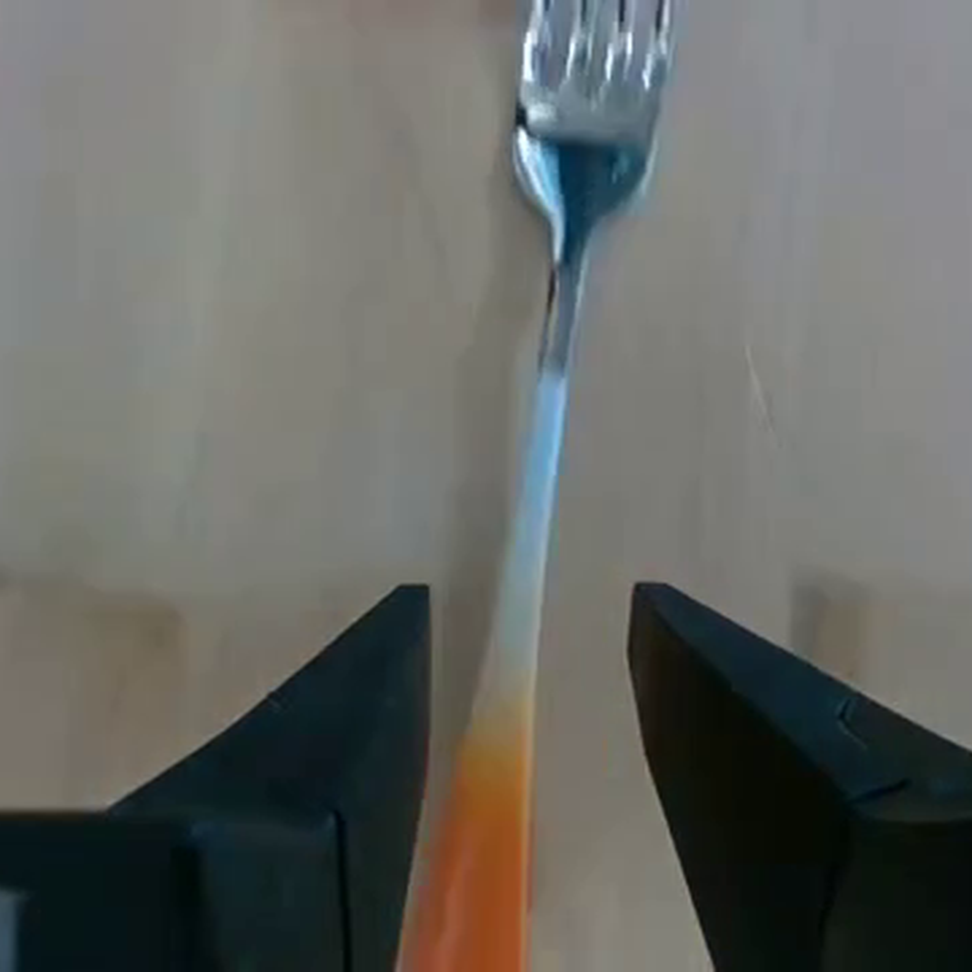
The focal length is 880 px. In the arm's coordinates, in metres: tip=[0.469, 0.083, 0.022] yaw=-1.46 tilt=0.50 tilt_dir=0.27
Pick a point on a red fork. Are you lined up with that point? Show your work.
Red fork: pixel (541, 463)
Spot straight below the gripper: (552, 624)
Gap right in the picture: about -0.001 m
Gap up in the picture: about 0.023 m
Picture right, in the arm's axes = (cos(yaw), sin(yaw)) = (cos(-1.46), sin(-1.46)) = (0.111, -0.994)
Picture up, in the arm's axes = (-sin(yaw), cos(yaw)) = (0.994, 0.111)
Move = gap right * picture right + gap up * picture up = -0.001 * (0.111, -0.994) + 0.023 * (0.994, 0.111) = (0.023, 0.004) m
New position = tip + move = (0.469, 0.083) + (0.023, 0.004) = (0.492, 0.087) m
Distance to move = sqrt(0.023^2 + 0.004^2) = 0.023 m
Lined up (within 0.02 m)? 0.023 >= 0.02, so no
